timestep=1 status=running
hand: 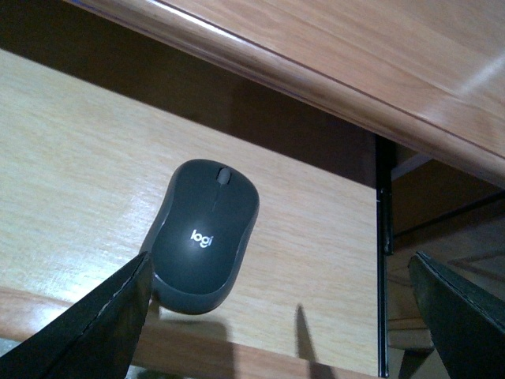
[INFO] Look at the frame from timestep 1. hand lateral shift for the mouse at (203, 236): 3.3 centimetres to the left
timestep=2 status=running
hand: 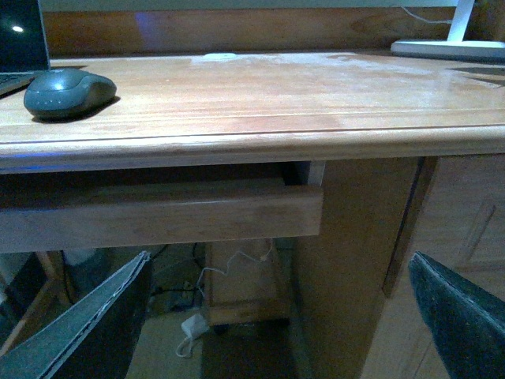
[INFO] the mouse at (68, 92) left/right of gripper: left
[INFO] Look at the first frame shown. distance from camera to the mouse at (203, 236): 16.2 centimetres
